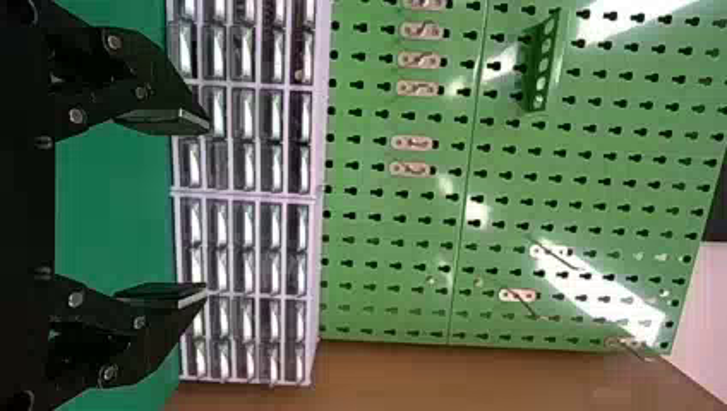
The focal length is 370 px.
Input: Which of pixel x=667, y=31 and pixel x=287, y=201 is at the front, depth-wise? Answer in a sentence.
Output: The nearer one is pixel x=287, y=201.
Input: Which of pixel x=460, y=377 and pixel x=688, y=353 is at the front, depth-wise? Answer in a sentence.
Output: The nearer one is pixel x=460, y=377.
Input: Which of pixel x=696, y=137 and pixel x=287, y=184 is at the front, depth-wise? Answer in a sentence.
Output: The nearer one is pixel x=287, y=184.
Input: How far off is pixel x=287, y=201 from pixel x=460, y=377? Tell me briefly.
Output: approx 53.1 cm
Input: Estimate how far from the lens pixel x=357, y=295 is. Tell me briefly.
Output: Approximately 85.0 cm.
